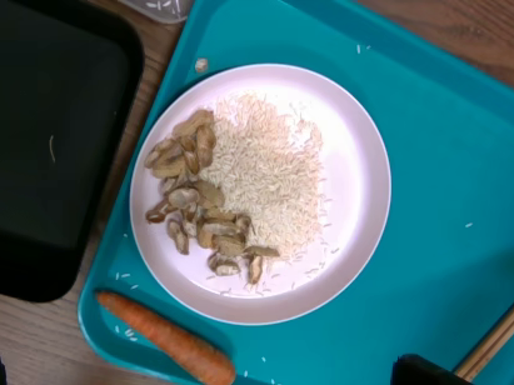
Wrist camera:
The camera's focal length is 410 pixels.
Operator: Set the gripper width for the round white plate: how wide is it?
A: 4.0 inches
B: 1.2 inches
C: 7.4 inches
D: 2.2 inches
Robot: C
Operator: Find the real distance, not the image one, between the round white plate located at (302, 283) and the teal tray located at (493, 160).
A: 10.2 inches
B: 7.1 inches
Robot: B
Operator: Work out how far the round white plate is from the camera's viewpoint.
A: 12.7 inches
B: 9.0 inches
Robot: A
